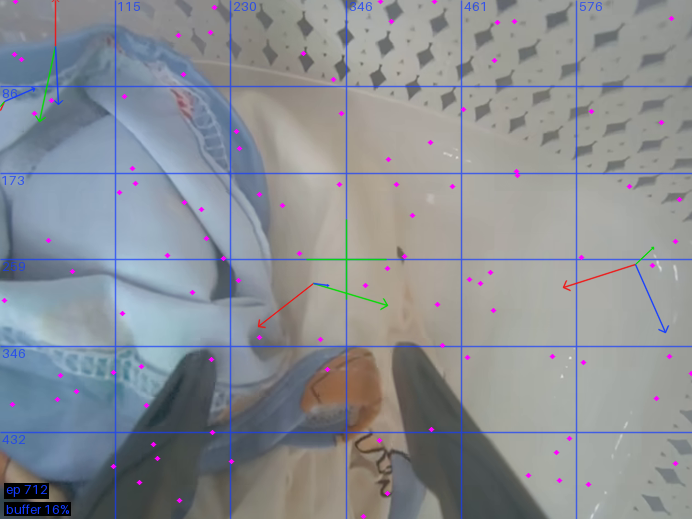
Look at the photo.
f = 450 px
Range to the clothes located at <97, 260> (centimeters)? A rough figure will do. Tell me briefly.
Somewhere near 9cm.
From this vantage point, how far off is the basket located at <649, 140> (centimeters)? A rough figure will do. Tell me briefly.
Approximately 13cm.
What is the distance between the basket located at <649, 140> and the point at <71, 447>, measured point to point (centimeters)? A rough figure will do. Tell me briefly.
That's roughly 17cm.
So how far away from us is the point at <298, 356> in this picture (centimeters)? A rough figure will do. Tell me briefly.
The camera is 10cm from the point at <298, 356>.
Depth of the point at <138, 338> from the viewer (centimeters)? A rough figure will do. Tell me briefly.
Depth: 9cm.
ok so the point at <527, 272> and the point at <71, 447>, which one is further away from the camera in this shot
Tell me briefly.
The point at <527, 272> is the farther one.
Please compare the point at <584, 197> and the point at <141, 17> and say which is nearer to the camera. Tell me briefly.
Looks like the point at <141, 17>.
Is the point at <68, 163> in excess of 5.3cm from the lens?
yes
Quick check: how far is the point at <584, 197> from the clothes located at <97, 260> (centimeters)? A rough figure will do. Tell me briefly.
About 15cm.
